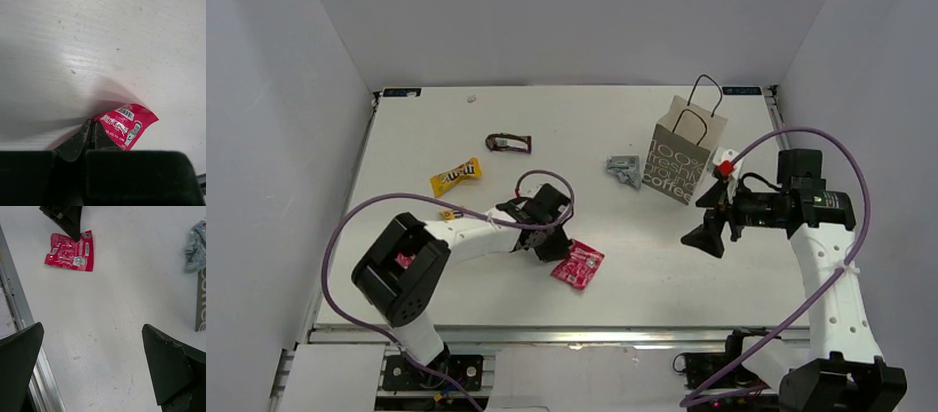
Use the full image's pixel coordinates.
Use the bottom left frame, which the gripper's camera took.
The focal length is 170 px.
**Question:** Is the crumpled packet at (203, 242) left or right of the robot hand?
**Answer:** Right

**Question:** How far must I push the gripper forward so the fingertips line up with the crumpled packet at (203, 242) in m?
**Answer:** 0.250 m

